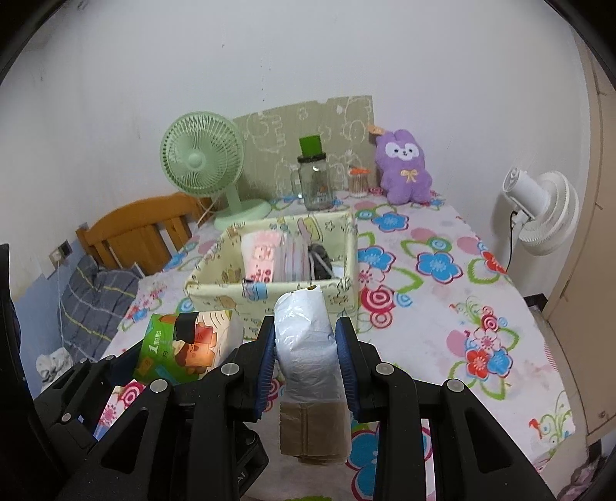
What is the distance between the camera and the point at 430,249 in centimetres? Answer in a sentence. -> It's roughly 38.0 centimeters from the lens.
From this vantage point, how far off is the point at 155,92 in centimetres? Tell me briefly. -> Maybe 51.6 centimeters.
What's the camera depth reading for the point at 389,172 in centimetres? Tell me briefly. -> Roughly 53.7 centimeters from the viewpoint.
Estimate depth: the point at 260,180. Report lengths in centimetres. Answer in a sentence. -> The camera is 70.6 centimeters from the point at 260,180.
